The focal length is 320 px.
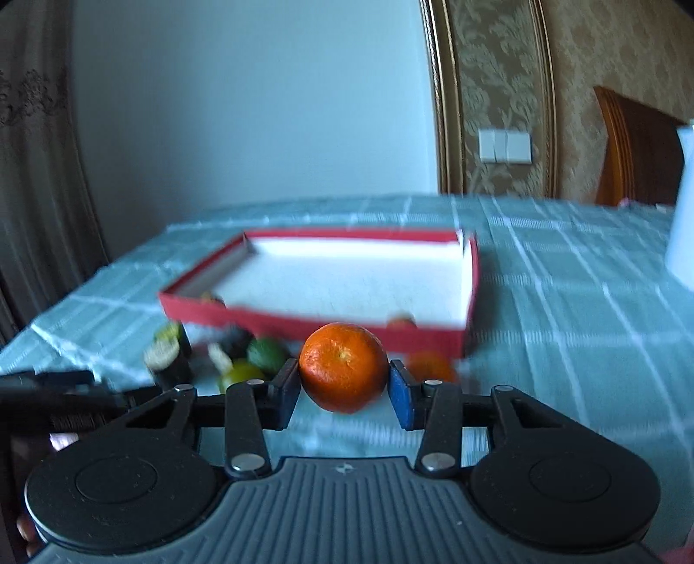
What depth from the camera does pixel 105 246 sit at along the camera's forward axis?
1.002 meters

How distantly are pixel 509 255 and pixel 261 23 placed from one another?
0.923 meters

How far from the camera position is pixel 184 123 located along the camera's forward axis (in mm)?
832

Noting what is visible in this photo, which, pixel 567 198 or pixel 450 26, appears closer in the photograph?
pixel 450 26

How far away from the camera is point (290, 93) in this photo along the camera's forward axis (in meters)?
0.800

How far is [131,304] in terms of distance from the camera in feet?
1.236

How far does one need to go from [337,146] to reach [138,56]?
0.782 metres

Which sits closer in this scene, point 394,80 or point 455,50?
point 455,50

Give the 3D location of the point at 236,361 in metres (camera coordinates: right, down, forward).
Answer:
(-0.079, 0.052, 0.226)

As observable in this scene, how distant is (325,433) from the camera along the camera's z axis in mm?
191

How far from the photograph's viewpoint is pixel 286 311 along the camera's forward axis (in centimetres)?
32.0

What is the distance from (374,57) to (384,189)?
1.317ft

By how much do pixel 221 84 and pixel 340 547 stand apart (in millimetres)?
1056

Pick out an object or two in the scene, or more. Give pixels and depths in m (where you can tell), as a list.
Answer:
- orange tangerine [343, 367]: 0.123 m
- red tray [312, 323]

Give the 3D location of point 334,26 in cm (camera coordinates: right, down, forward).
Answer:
(-2.9, -74.8, 69.6)

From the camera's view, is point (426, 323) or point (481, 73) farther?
point (481, 73)

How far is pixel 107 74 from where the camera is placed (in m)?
0.709

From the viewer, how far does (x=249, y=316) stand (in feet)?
0.884
